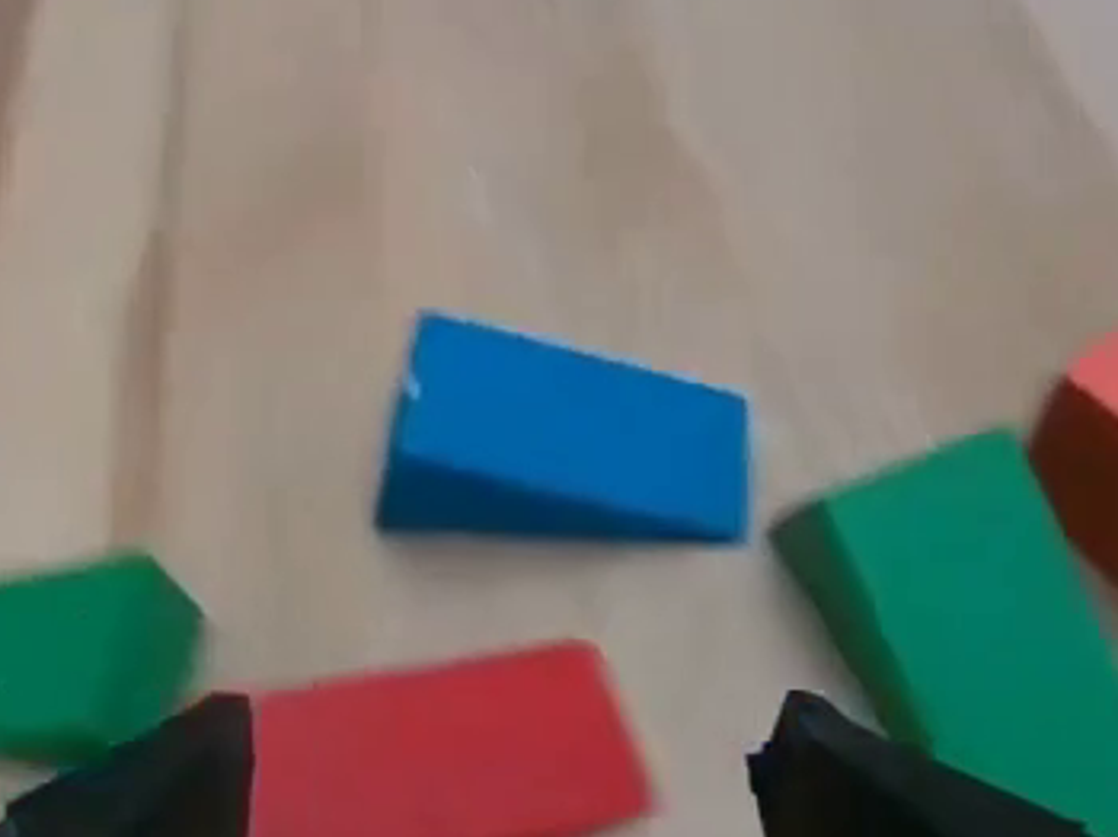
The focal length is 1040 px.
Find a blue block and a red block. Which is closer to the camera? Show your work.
Blue block: pixel (554, 442), depth ≈ 16.8 cm
Red block: pixel (439, 768), depth ≈ 14.7 cm
Depths: 14.7 < 16.8
Closer: red block
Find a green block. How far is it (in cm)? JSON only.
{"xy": [49, 656], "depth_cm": 16.7}
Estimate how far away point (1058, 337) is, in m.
0.177
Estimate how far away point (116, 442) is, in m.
0.209
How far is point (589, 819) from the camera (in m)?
0.147
